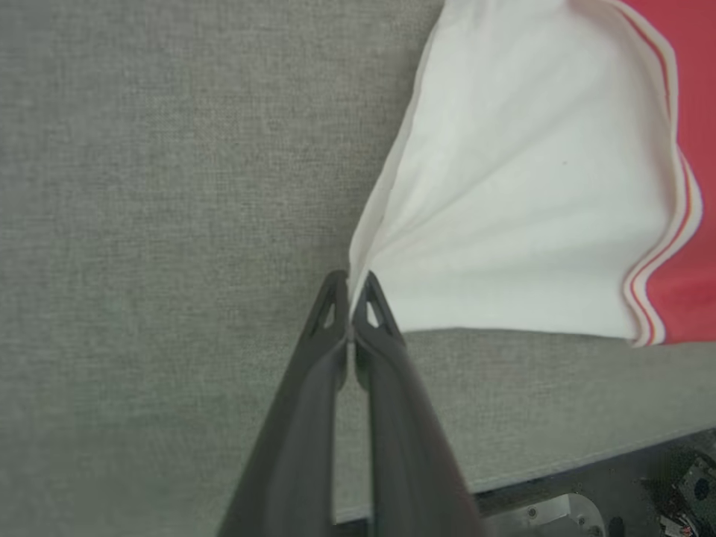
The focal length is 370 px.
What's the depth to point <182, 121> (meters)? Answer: 0.115
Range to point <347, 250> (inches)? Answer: 5.2
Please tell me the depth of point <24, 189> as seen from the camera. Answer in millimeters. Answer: 104
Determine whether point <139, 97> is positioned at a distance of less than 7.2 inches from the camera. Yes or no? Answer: yes
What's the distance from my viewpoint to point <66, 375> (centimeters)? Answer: 11.1
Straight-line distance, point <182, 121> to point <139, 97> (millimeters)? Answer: 15
